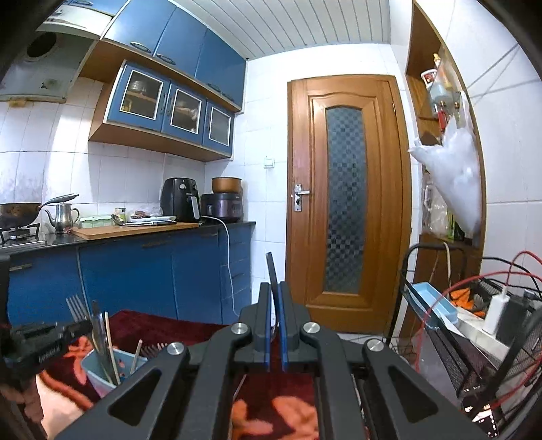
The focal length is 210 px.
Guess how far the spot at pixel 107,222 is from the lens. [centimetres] 91.0 centimeters
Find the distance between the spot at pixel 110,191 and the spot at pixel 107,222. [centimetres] 21.7 centimeters
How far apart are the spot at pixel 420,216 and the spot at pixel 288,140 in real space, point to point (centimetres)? 104.0 centimeters
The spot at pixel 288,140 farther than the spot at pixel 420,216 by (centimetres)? 28.7 centimeters
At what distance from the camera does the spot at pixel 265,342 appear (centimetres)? 7.4 centimeters
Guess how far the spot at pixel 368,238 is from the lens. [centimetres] 124.7 centimeters
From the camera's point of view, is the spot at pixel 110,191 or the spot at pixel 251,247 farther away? the spot at pixel 251,247
